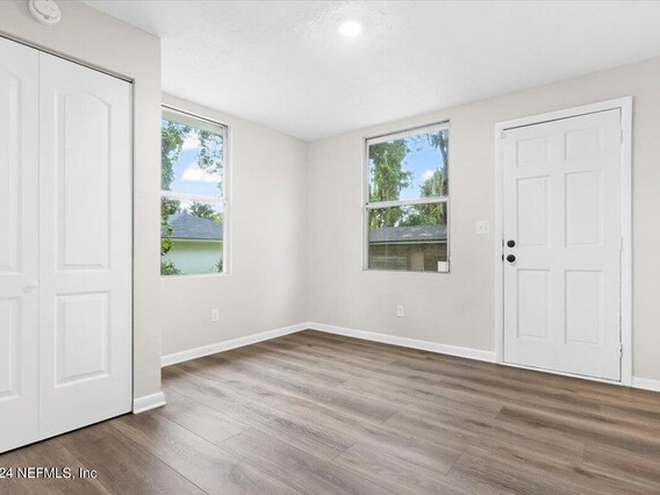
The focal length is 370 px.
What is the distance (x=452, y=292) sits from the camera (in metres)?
3.76

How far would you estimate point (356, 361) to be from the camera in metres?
3.51

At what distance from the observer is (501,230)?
11.3 ft

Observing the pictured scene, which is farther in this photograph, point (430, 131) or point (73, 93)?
point (430, 131)

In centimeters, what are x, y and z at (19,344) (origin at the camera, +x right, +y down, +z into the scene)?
(-165, 52, 202)

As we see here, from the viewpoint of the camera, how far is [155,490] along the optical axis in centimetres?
164

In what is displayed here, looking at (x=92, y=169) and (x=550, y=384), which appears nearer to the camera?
(x=92, y=169)

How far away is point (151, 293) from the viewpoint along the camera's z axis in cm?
255

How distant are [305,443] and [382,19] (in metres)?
2.59

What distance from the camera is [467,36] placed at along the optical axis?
2.49 metres

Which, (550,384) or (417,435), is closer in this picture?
(417,435)

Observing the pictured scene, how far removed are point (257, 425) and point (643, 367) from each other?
9.52 feet

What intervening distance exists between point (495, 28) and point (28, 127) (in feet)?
9.37

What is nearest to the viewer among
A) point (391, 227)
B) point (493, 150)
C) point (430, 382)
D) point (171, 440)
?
point (171, 440)

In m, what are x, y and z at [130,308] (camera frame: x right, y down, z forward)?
(-1.29, 0.40, 2.45)

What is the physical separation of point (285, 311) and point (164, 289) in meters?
1.61

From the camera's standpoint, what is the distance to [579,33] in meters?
2.43

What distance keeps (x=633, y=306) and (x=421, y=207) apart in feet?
6.82

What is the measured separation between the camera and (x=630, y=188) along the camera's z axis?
280 cm

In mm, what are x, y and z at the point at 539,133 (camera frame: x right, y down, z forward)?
(1868, -1017, 3218)

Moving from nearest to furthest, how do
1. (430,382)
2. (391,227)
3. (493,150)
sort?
(430,382) < (493,150) < (391,227)

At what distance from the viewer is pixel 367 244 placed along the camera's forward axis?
14.9 feet

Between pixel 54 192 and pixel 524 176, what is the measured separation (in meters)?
3.54
